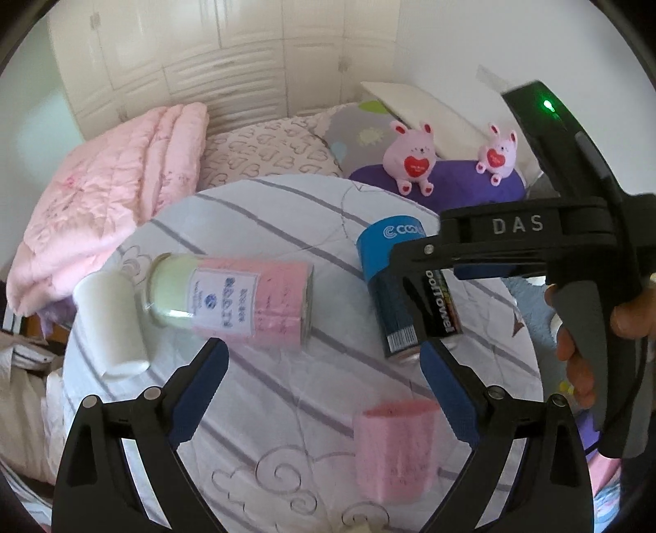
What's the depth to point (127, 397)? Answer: 166 mm.
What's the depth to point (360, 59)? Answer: 1292 mm.
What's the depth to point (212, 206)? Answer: 286 mm.
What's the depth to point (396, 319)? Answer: 170 mm.
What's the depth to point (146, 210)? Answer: 592 mm.
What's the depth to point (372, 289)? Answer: 195 mm.
